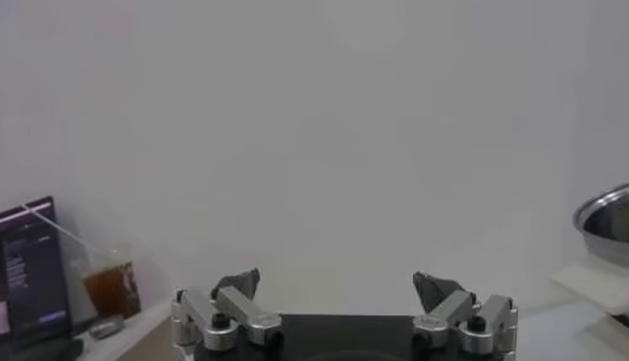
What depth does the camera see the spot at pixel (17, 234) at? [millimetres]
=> about 728 millimetres
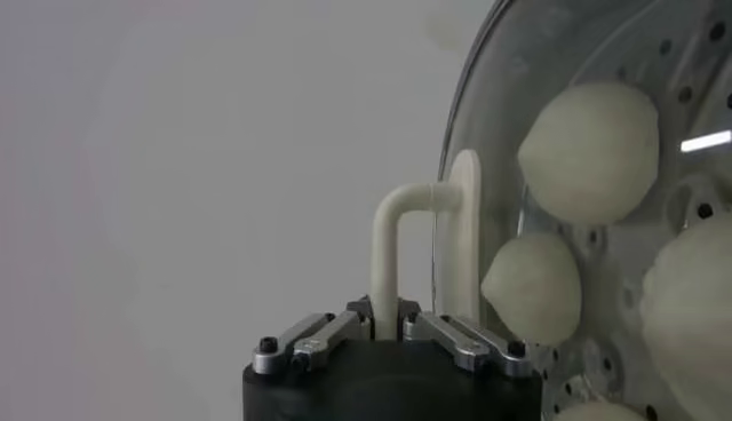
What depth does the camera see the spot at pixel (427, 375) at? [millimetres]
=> about 145 millimetres
